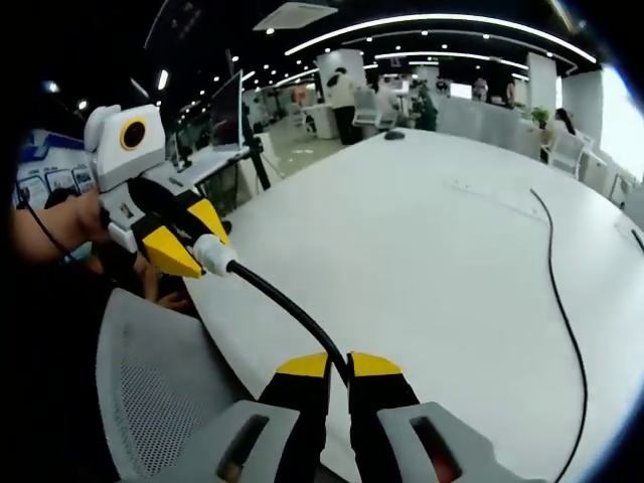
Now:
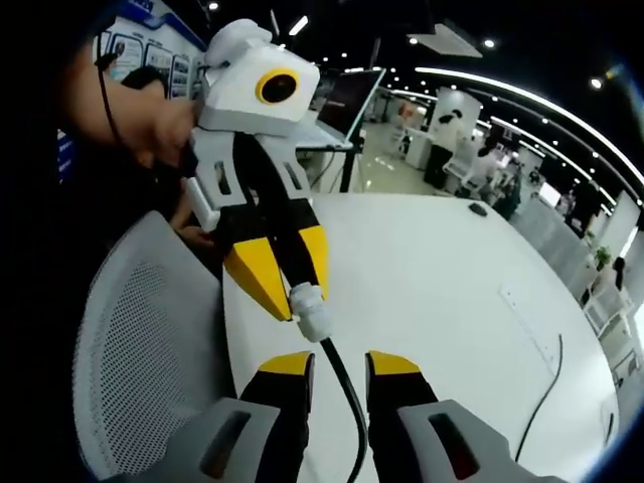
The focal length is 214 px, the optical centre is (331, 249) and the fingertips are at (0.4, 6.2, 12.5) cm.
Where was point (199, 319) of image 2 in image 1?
[198, 360]
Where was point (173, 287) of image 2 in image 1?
[161, 340]
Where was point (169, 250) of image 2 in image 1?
[144, 312]
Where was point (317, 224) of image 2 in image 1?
[201, 199]
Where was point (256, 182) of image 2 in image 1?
[151, 202]
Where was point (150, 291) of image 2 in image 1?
[144, 351]
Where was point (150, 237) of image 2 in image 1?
[124, 310]
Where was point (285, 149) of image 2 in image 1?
[164, 170]
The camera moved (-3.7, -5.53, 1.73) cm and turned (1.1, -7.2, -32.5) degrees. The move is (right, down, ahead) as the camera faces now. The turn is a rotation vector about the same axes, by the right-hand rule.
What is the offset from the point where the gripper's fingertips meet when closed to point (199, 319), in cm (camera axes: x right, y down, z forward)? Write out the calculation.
Same point in image 1: (198, 360)
Lens distortion: too large to triangulate
Depth ~ 23.6 cm
Right of the camera ~ -17.6 cm
Down from the camera ~ 9.3 cm
Offset = (right, down, depth) - fingertips = (-17.6, 9.3, 23.6) - (0.4, 6.2, 12.5) = (-18.0, 3.1, 11.1) cm
Would closing now pinch that exact spot? no
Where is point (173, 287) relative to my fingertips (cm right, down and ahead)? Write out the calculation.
Same point in image 1: (161, 340)
Lens distortion: too large to triangulate
Depth ~ 21.0 cm
Right of the camera ~ -19.6 cm
Down from the camera ~ 4.7 cm
Offset = (right, down, depth) - fingertips = (-19.6, 4.7, 21.0) - (0.4, 6.2, 12.5) = (-20.0, -1.5, 8.5) cm
Would closing now pinch that exact spot? no
